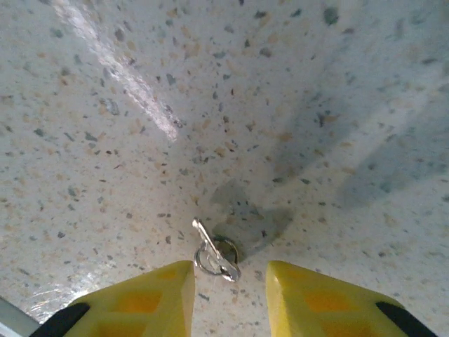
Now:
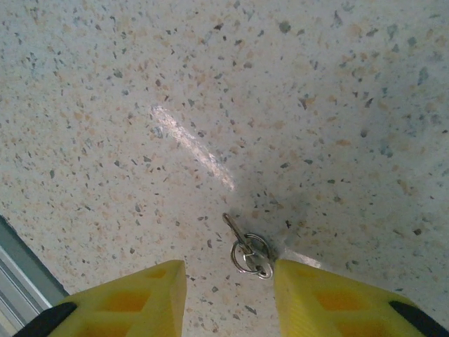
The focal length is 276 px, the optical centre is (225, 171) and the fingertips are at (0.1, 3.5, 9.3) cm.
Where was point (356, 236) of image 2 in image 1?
[327, 252]
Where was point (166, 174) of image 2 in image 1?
[120, 161]
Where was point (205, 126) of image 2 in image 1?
[187, 114]
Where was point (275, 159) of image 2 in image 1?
[268, 172]
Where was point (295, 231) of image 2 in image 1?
[269, 240]
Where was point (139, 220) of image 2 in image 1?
[73, 205]
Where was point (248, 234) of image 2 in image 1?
[217, 237]
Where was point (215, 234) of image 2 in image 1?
[176, 231]
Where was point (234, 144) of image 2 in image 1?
[222, 146]
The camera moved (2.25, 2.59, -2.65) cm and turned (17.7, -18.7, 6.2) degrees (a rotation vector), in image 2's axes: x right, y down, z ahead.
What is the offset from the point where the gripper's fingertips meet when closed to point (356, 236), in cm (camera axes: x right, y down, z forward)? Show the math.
Match in image 1: (327, 252)
Lens distortion: small
With the camera's turn undone = (327, 252) rotated by (-17.7, 18.7, -6.2) degrees = (500, 369)
Disparity in x = 500 - 356 = 144 px
Pixels from centre = 500 - 225 = 275 px
Depth = (focal length × move right - pixels from centre × move ahead) / disparity = (276 × 2.25 - 275 × (-2.65)) / 144 = (621 - (-728.75)) / 144 = 1349.75 / 144 = 9.4 cm
Right of the camera = (x - centre x) × depth / focal length = (356 - 225) × 9.4 / 276 = 4.5 cm
Down from the camera = (y - centre y) × depth / focal length = (236 - 171) × 9.4 / 276 = 2.2 cm
From the fingertips = (right, down, depth) - fingertips = (4.5, 2.2, 9.4) - (0.1, 3.5, 9.3) = (4.4, -1.3, 0.1) cm
Would closing now pinch that exact spot? maybe
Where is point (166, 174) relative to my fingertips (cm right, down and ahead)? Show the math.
Match in image 1: (120, 161)
Lens distortion: small
With the camera's turn undone = (120, 161) rotated by (-17.7, 18.7, -6.2) degrees = (217, 253)
Disparity in y = 253 - 174 = 79 px
Pixels from centre = 253 - 171 = 82 px
Depth = (focal length × move down - pixels from centre × move ahead) / disparity = (276 × 2.59 - 82 × (-2.65)) / 79 = (714.84 - (-217.3)) / 79 = 932.14 / 79 = 11.8 cm
Right of the camera = (x - centre x) × depth / focal length = (166 - 225) × 11.8 / 276 = -2.5 cm
Down from the camera = (y - centre y) × depth / focal length = (174 - 171) × 11.8 / 276 = 0.1 cm
From the fingertips = (right, down, depth) - fingertips = (-2.5, 0.1, 11.8) - (0.1, 3.5, 9.3) = (-2.6, -3.4, 2.5) cm
Would closing now pinch that exact spot? no
